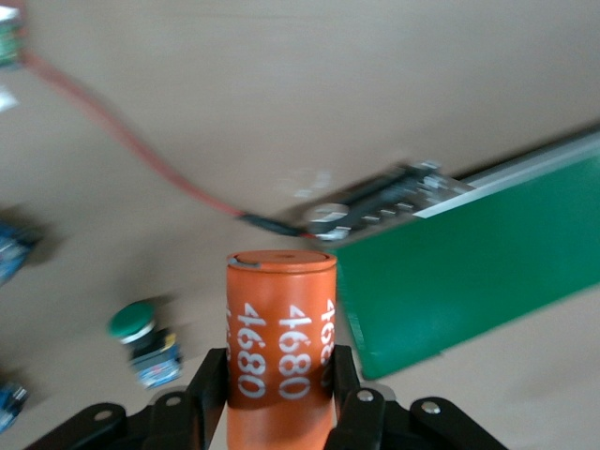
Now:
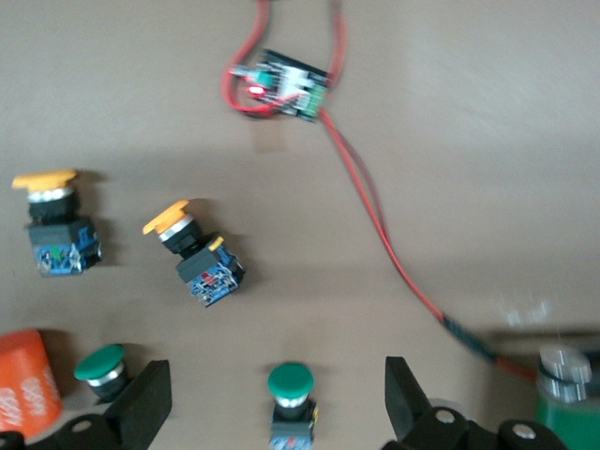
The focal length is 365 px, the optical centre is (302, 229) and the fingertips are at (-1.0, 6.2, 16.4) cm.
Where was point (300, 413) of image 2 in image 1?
[151, 343]
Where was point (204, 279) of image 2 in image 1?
out of view
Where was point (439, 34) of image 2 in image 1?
out of view
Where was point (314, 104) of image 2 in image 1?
[11, 47]
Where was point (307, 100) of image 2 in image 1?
[0, 44]
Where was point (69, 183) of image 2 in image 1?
out of view
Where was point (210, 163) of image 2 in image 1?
out of view
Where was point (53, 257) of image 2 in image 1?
out of view
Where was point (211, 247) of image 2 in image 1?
out of view
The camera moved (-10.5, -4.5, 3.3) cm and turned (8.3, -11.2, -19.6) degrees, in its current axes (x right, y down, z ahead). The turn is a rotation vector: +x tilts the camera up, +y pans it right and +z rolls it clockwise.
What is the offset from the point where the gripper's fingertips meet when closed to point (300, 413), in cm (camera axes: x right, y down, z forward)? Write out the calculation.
Match in image 1: (151, 343)
Lens distortion: small
With the camera's turn undone = (151, 343) rotated by (-8.3, 11.2, 19.6) degrees = (186, 348)
Shift in x = 186 - 300 = -114 px
Pixels from centre = 186 - 302 = -116 px
Depth = (focal length * move right - pixels from centre * move ahead) / shift = (365 * (-10.5) - (-116) * 3.3) / (-114) = (-3832.5 - (-382.8)) / (-114) = -3449.7 / (-114) = 30.3 cm
Right of the camera ~ -0.2 cm
Down from the camera ~ 15.5 cm
Offset = (right, down, depth) - fingertips = (-0.2, 15.5, 30.3) - (-1.0, 6.2, 16.4) = (0.8, 9.3, 13.9) cm
If I closed now, would that point be between the fingertips? no
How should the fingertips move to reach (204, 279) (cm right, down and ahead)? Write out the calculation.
Match in image 1: out of view, so can't triangulate
Estimated depth ~ 27.2 cm
Right of the camera = (x - centre x) * depth / focal length = (204 - 302) * 27.2 / 365 = -7.3 cm
Down from the camera = (y - centre y) * depth / focal length = (279 - 229) * 27.2 / 365 = 3.7 cm
Offset = (right, down, depth) - fingertips = (-7.3, 3.7, 27.2) - (-1.0, 6.2, 16.4) = (-6.3, -2.5, 10.8) cm
If I closed now, would that point be between the fingertips? no
